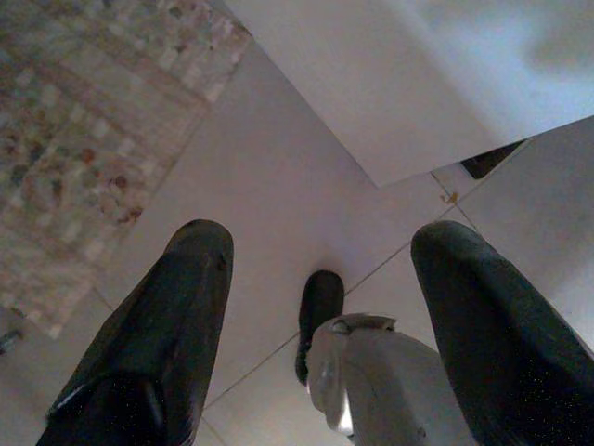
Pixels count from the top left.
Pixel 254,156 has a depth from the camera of 63.5 cm.
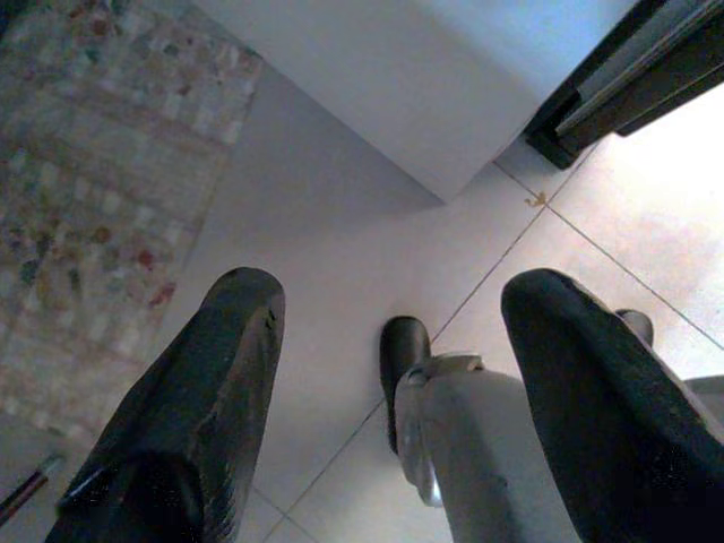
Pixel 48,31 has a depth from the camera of 66.6 cm.
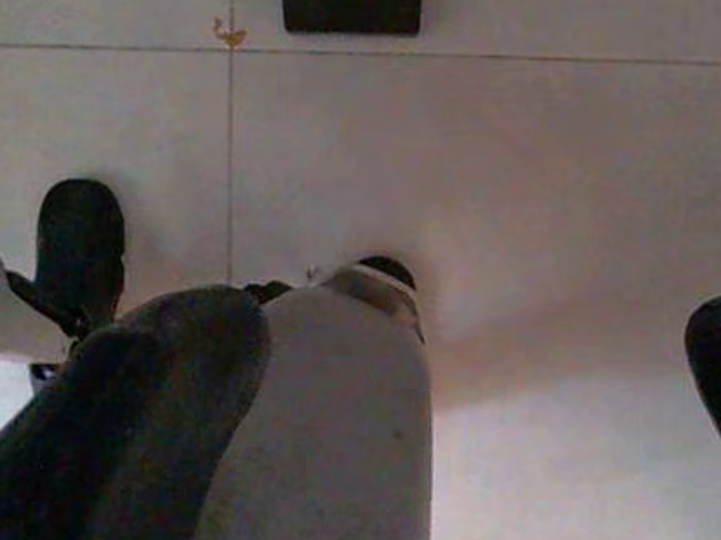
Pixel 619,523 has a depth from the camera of 62.9 cm.
